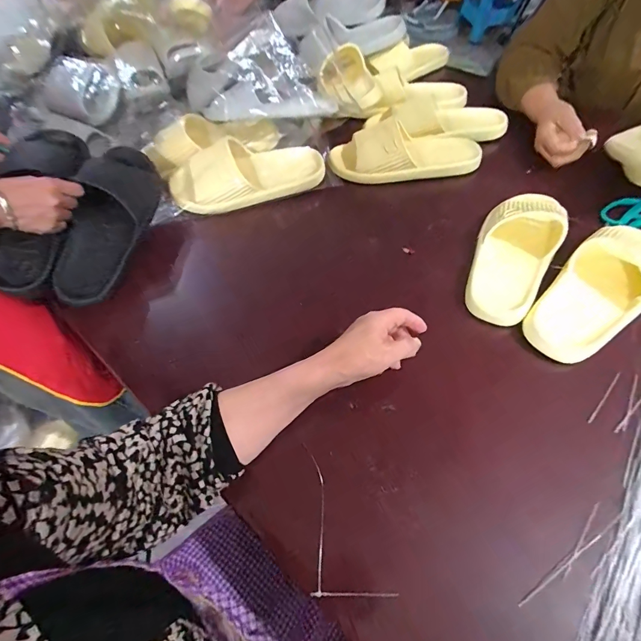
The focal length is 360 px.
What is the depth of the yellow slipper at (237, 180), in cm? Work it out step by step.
Edges: (169, 191), (320, 153)
Physical span across the line of sight ~ 26.7 cm
Span in the image = sqrt((320 - 169)**2 + (191 - 153)**2) = 156 px
Distance = focal length * physical span / span in the image = 360 * 26.7 / 156 = 61.6 cm
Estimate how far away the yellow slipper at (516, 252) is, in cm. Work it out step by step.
Edges: (543, 194), (481, 320)
Physical span across the line of sight ~ 19.2 cm
Span in the image = sqrt((543 - 481)**2 + (320 - 194)**2) = 140 px
Distance = focal length * physical span / span in the image = 360 * 19.2 / 140 = 49.4 cm
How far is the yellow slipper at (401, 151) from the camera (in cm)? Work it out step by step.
Edges: (327, 162), (480, 146)
Physical span across the line of sight ~ 27.5 cm
Span in the image = sqrt((480 - 327)**2 + (162 - 146)**2) = 154 px
Distance = focal length * physical span / span in the image = 360 * 27.5 / 154 = 64.3 cm
